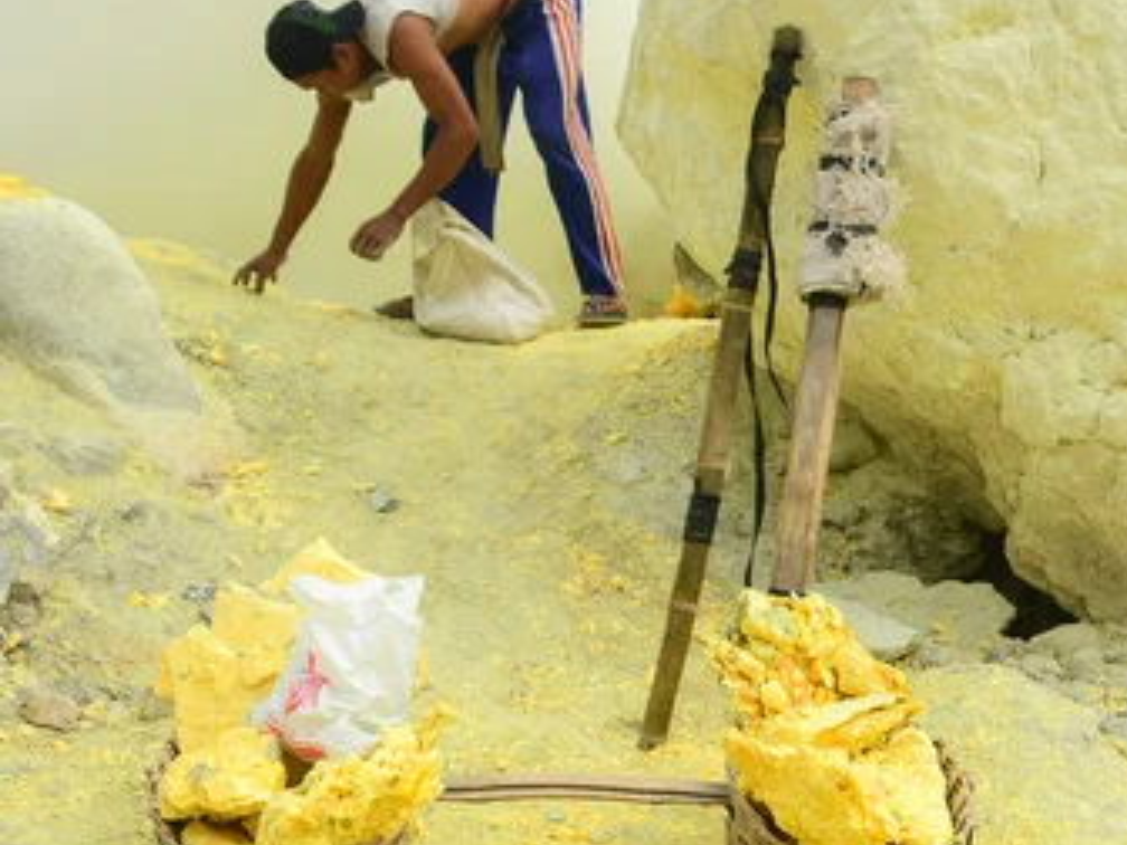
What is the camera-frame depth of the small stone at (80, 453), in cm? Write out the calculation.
Edge pixels: (45, 452), (124, 456)
True size across the view ≈ 16.3 cm
Apparent size = √((124 − 45)² + (456 − 452)²) = 79 px
Focal length ≈ 1740 px
Depth = focal length × true size / apparent size = 1740 × 16.3 / 79 = 359.0 cm
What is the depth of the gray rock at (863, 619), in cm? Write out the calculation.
Edge pixels: (817, 593), (920, 648)
True size across the view ≈ 22.4 cm
Apparent size = √((920 − 817)² + (648 − 593)²) = 117 px
Depth = focal length × true size / apparent size = 1740 × 22.4 / 117 = 333.1 cm
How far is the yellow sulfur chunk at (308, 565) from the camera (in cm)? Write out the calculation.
Edge pixels: (261, 586), (363, 568)
True size across the view ≈ 16.0 cm
Apparent size = √((363 − 261)² + (586 − 568)²) = 104 px
Depth = focal length × true size / apparent size = 1740 × 16.0 / 104 = 267.7 cm
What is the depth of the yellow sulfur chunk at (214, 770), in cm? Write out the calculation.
Edge pixels: (158, 777), (287, 777)
True size across the view ≈ 17.7 cm
Apparent size = 287 − 158 = 129 px
Depth = focal length × true size / apparent size = 1740 × 17.7 / 129 = 238.7 cm
